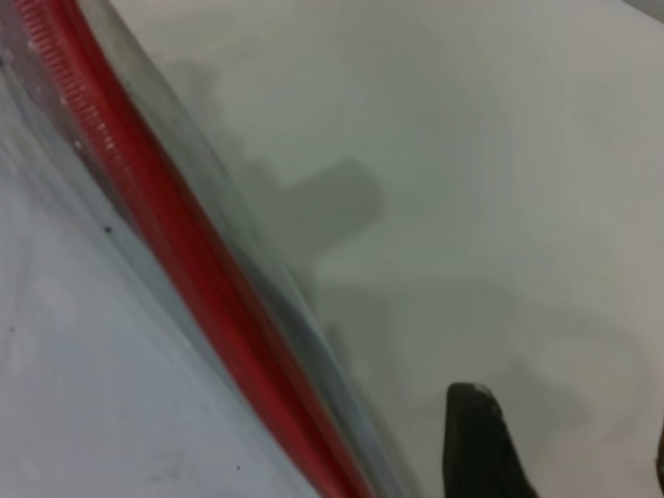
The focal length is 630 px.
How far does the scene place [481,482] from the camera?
89mm

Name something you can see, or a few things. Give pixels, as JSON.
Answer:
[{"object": "strip", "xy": [176, 259]}]
